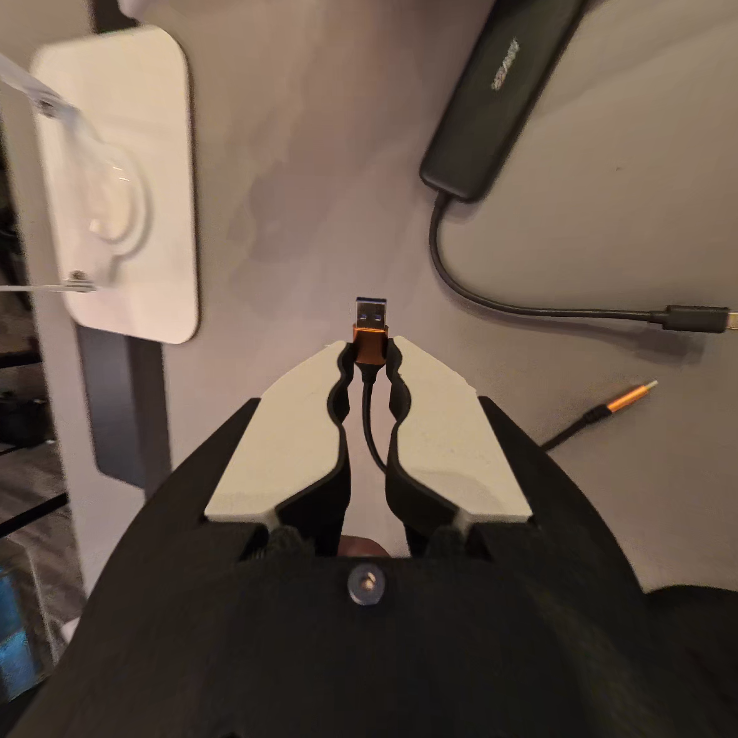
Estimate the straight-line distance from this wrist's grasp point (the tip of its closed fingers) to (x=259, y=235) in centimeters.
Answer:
15.1

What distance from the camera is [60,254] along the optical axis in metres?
0.298

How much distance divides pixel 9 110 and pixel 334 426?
45.4 cm

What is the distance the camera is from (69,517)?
6.415 ft

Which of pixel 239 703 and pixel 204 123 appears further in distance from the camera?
pixel 204 123

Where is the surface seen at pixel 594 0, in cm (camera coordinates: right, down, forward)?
(10.8, -17.7, 14.9)

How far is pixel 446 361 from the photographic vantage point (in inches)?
8.24

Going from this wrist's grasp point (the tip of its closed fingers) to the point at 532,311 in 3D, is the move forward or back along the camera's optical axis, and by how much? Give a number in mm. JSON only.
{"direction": "forward", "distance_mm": 35}

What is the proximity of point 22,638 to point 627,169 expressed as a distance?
4.499 m

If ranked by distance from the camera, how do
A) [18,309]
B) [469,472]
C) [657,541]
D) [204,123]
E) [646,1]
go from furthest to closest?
[18,309] > [204,123] > [657,541] > [646,1] > [469,472]

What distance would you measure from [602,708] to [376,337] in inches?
4.16

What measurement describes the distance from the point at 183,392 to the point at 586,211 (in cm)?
33.6

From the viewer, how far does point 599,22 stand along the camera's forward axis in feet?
0.492

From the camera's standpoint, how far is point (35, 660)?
2636 millimetres

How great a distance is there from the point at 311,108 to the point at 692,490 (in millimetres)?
330

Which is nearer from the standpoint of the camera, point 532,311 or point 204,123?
point 532,311

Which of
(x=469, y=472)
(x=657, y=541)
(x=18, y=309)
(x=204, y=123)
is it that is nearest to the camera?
(x=469, y=472)

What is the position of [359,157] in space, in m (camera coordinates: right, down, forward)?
(-0.006, -0.135, 0.198)

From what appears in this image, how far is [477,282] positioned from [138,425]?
0.355m

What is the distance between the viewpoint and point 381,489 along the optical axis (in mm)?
247

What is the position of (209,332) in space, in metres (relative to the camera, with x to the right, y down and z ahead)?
(-0.138, -0.032, 0.268)

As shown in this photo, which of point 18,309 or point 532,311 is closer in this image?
point 532,311

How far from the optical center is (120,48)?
0.754ft

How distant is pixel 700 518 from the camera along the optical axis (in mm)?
182

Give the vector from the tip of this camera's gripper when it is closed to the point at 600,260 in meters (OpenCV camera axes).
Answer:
(0.127, -0.049, 0.028)

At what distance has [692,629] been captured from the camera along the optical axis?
0.594 feet

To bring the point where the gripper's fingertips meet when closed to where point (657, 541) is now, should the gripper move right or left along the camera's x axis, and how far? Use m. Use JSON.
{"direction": "right", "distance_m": 0.179}
